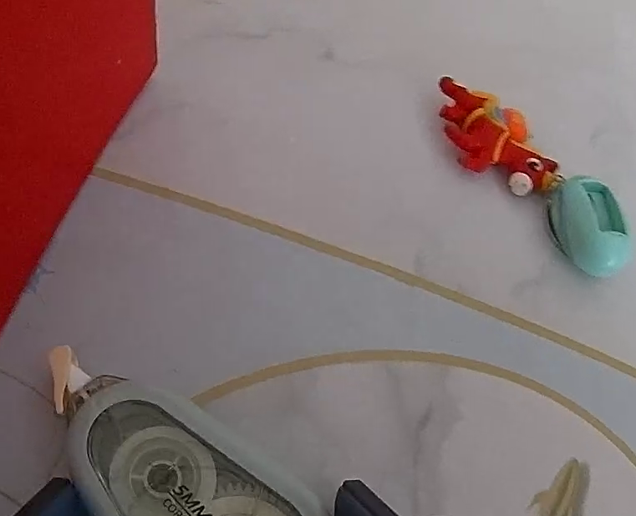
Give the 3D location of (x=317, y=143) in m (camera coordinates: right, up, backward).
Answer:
(0.000, 0.042, -0.227)

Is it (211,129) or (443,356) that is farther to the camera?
(211,129)

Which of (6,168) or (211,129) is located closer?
(6,168)

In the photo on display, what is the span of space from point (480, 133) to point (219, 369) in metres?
0.131

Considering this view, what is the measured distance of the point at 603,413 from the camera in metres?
0.198

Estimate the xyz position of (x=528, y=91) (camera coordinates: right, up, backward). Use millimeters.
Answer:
(98, 77, -269)

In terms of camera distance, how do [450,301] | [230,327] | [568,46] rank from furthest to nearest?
[568,46] → [450,301] → [230,327]

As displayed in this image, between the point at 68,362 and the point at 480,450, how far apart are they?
125 mm

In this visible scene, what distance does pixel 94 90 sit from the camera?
0.179 metres

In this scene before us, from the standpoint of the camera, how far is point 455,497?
17.4 centimetres

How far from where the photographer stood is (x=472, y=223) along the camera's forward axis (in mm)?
223

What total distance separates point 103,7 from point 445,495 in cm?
17.3

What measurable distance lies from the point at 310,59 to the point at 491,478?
0.564ft

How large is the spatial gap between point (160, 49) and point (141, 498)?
175mm

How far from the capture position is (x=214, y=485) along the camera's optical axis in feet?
0.471

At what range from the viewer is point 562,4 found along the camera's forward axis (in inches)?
12.50

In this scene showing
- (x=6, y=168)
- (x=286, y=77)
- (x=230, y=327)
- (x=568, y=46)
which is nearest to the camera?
(x=6, y=168)

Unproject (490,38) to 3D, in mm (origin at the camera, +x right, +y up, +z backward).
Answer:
(85, 106, -283)

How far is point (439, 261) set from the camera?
0.696 feet

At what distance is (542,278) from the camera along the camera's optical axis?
0.719ft

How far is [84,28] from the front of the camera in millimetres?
158

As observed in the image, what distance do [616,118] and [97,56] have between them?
235 millimetres

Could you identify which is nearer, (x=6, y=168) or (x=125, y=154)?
(x=6, y=168)
